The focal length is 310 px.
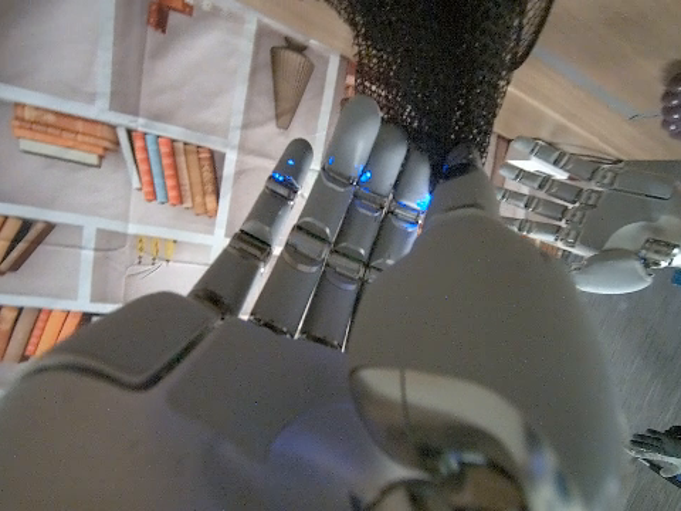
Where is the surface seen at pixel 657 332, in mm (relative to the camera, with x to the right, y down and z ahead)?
(1442, 328, 1469)

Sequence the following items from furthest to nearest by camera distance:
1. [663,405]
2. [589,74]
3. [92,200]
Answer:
[663,405], [92,200], [589,74]

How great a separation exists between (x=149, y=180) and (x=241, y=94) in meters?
0.201

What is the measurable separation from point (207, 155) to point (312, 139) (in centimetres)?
18.5

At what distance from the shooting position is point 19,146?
0.452m

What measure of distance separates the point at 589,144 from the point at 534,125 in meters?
0.126

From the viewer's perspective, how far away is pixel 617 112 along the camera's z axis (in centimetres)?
51.1

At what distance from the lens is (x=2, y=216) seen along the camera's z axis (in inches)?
18.23

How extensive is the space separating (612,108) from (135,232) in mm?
781

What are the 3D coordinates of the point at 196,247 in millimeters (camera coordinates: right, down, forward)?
(-259, -12, 559)

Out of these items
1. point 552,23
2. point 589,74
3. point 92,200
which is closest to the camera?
point 552,23

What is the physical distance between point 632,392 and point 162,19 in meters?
2.123

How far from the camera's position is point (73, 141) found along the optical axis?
0.470m

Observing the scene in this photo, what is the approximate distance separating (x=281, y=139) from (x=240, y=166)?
0.085m

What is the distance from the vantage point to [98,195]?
49.6 centimetres

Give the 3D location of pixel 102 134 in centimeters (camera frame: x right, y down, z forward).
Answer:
(-36.5, -17.1, 48.0)

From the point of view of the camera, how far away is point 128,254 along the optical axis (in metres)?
0.528

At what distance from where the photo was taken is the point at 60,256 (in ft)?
1.634

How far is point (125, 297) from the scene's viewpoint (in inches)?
21.29

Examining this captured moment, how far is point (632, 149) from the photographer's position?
63.1 cm

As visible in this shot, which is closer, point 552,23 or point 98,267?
point 552,23

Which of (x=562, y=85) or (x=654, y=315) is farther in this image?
(x=654, y=315)
